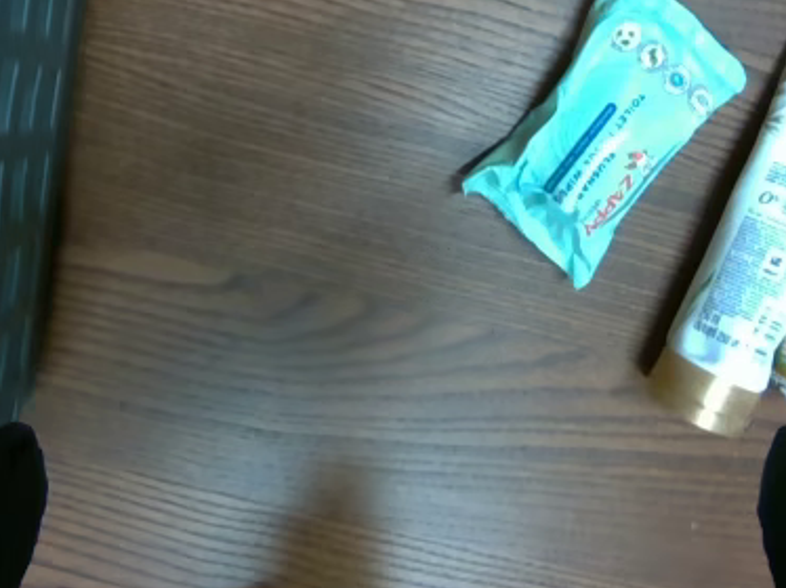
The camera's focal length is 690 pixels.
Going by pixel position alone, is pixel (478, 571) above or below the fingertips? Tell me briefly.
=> Pixel (478, 571) appears below the fingertips in the photo.
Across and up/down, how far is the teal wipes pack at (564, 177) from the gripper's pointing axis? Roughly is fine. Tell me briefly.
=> Go 8 centimetres right and 5 centimetres down.
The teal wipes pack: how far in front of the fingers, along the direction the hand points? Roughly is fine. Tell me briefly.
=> Around 22 centimetres forward.
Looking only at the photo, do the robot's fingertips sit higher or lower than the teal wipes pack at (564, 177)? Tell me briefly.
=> In the photo, the robot's fingertips appear lower than the teal wipes pack at (564, 177).
